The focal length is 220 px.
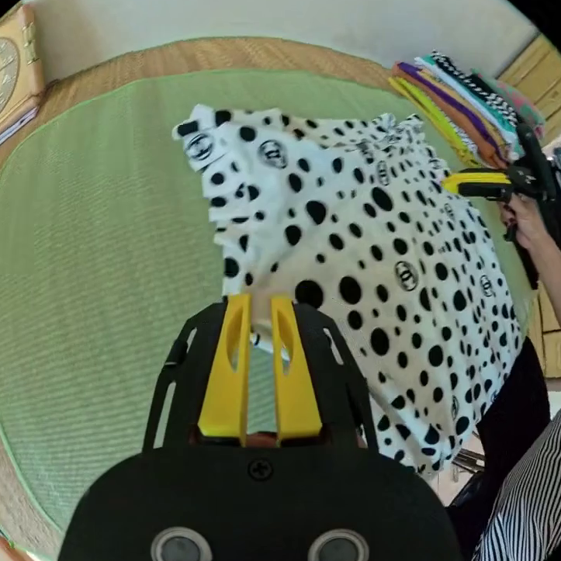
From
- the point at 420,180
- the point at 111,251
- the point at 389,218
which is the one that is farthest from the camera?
the point at 420,180

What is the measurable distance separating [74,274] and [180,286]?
109 mm

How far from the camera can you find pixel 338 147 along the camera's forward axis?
256 mm

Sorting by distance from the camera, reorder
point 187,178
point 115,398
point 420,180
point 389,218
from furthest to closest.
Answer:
1. point 420,180
2. point 389,218
3. point 187,178
4. point 115,398

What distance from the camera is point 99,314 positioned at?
0.14m

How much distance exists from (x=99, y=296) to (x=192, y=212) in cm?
11.3

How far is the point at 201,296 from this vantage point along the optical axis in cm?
17.1

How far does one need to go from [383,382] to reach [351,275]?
0.11 metres

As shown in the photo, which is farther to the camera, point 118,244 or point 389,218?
point 389,218

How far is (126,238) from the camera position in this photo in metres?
0.17

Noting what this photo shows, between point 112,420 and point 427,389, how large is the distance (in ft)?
1.04

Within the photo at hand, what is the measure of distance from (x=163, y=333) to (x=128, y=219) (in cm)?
11.3

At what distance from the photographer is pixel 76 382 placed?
0.397ft

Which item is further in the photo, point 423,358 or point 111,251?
point 423,358

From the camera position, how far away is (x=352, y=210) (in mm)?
230

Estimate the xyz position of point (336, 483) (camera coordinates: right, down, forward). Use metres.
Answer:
(0.016, 0.050, 0.039)

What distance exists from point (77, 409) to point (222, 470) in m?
0.19

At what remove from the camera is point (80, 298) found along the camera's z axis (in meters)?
0.14

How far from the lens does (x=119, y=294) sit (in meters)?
0.15

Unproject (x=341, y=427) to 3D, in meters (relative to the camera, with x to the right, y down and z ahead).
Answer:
(0.020, 0.046, 0.058)

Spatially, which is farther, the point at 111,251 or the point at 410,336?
the point at 410,336

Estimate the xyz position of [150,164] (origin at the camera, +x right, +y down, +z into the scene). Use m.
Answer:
(-0.135, -0.129, 0.191)

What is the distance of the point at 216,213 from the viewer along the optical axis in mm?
191
